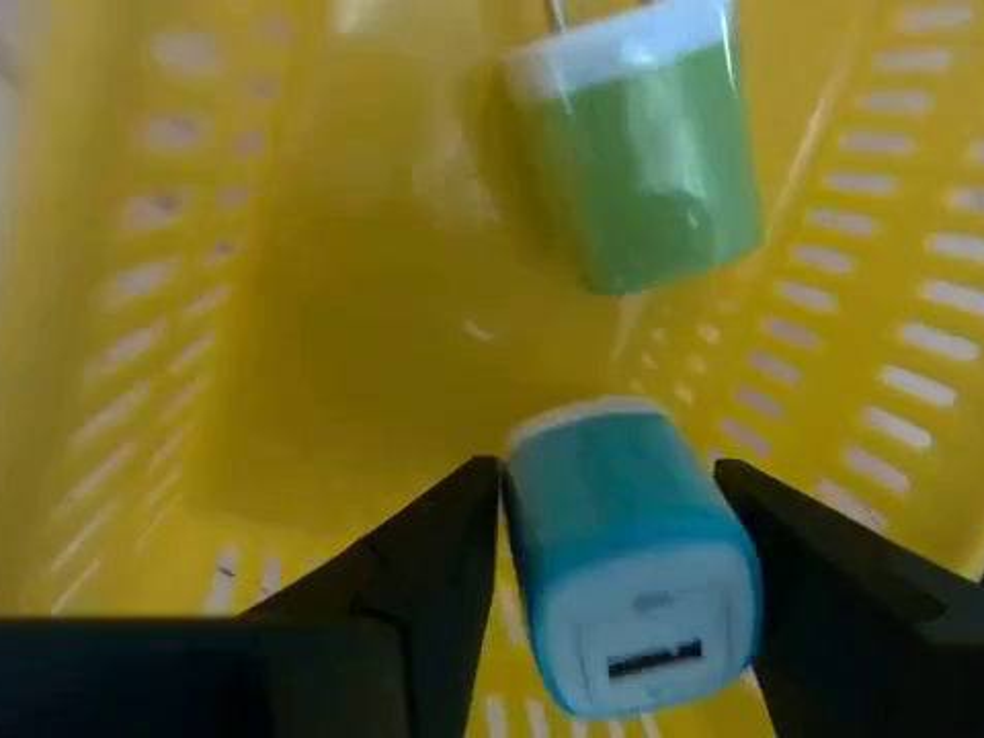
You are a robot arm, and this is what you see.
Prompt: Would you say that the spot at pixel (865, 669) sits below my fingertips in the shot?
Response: yes

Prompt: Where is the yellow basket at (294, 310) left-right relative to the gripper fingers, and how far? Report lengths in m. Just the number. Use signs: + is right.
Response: -0.050

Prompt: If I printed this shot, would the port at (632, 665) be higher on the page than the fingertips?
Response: no

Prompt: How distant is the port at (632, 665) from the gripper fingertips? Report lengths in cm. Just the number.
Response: 3.4

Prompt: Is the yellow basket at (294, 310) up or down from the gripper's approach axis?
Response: up

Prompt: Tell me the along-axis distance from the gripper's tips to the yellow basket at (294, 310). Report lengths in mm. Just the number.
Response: 7

